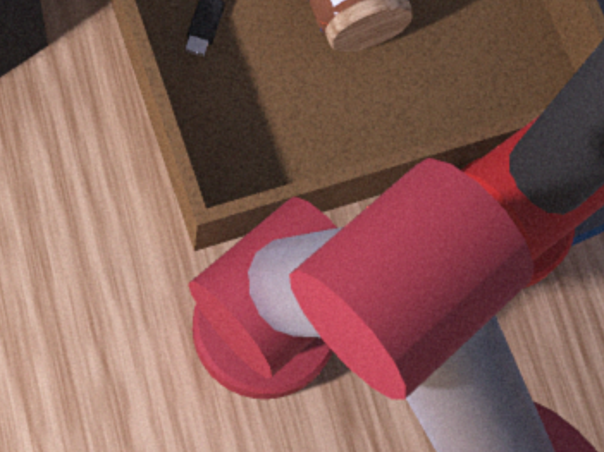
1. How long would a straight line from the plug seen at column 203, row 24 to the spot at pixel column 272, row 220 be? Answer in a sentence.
Measured point to point, the plug seen at column 203, row 24 and the spot at pixel column 272, row 220 are 279mm apart.
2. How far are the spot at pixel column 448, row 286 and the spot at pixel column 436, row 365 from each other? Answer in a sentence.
Measured point to point, the spot at pixel column 448, row 286 and the spot at pixel column 436, row 365 are 47mm apart.
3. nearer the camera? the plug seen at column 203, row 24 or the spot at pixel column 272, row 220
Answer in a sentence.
Between the plug seen at column 203, row 24 and the spot at pixel column 272, row 220, the one more in the foreground is the spot at pixel column 272, row 220.
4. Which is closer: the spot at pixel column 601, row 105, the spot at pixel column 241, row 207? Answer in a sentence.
Of the spot at pixel column 241, row 207 and the spot at pixel column 601, row 105, the one nearer the lens is the spot at pixel column 601, row 105.
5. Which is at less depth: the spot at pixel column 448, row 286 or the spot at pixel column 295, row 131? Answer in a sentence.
In the depth comparison of the spot at pixel column 448, row 286 and the spot at pixel column 295, row 131, the closer one is the spot at pixel column 448, row 286.
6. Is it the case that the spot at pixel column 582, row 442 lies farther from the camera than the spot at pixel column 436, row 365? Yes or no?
yes
